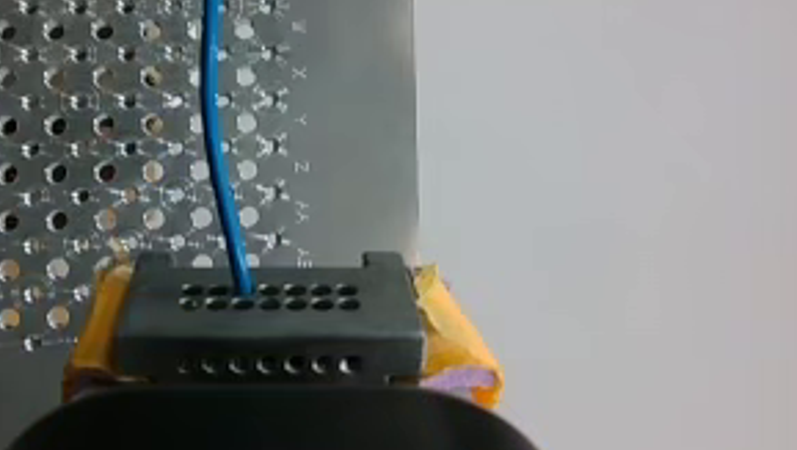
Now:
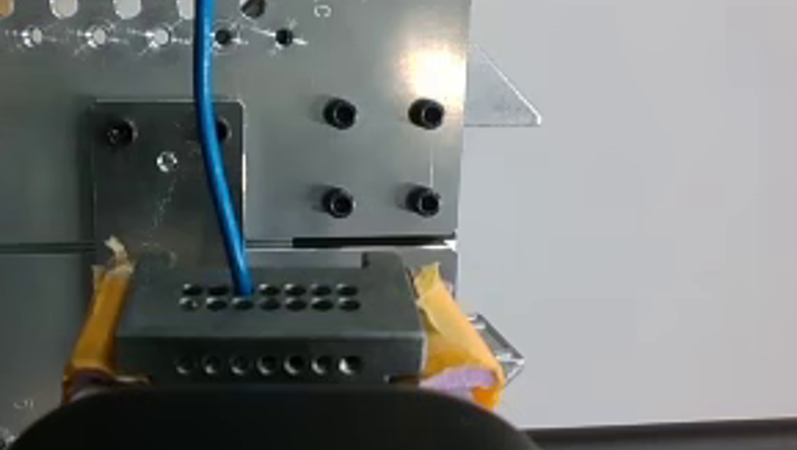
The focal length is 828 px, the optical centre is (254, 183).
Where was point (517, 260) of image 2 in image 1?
out of view
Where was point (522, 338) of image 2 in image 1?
out of view
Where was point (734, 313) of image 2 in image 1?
out of view
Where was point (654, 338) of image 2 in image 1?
out of view
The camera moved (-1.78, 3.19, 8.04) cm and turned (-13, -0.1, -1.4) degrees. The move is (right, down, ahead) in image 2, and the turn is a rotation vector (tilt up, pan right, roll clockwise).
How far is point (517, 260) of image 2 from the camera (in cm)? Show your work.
In image 1: out of view, so can't triangulate
Depth by eye ≈ 32.5 cm
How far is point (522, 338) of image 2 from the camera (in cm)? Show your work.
In image 1: out of view, so can't triangulate
Depth by eye ≈ 33.8 cm
